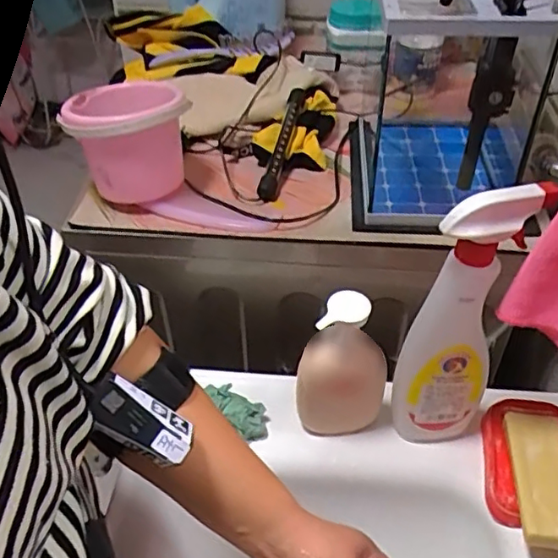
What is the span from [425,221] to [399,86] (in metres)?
0.311

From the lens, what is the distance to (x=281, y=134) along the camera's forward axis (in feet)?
2.534

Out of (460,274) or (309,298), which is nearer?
(460,274)

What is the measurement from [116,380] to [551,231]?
331 millimetres

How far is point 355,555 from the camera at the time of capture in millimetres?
444

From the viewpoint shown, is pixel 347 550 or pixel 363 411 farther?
pixel 363 411

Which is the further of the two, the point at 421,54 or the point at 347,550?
the point at 421,54

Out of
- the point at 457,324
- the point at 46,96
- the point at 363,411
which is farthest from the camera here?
the point at 46,96

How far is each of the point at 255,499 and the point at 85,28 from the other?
2.329 m

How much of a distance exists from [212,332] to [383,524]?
30.1cm

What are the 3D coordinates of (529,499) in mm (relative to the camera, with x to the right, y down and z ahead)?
(223, 196, 531)

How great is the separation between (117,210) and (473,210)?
430mm

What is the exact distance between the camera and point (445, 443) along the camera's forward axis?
2.016 ft

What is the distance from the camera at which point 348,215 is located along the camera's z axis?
704 mm

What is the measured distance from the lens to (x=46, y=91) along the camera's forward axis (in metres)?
2.581

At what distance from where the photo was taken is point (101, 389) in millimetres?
375

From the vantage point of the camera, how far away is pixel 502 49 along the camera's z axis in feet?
1.816

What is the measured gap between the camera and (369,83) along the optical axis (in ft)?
2.936

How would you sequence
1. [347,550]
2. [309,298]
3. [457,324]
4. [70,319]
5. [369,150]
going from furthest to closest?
1. [369,150]
2. [309,298]
3. [457,324]
4. [347,550]
5. [70,319]

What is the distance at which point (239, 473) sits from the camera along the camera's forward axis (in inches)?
16.95

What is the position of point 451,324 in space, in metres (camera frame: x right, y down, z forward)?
(0.150, 0.039, 0.518)

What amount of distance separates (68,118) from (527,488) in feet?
1.924

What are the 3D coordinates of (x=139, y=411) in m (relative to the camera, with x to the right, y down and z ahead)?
(-0.088, 0.084, 0.377)
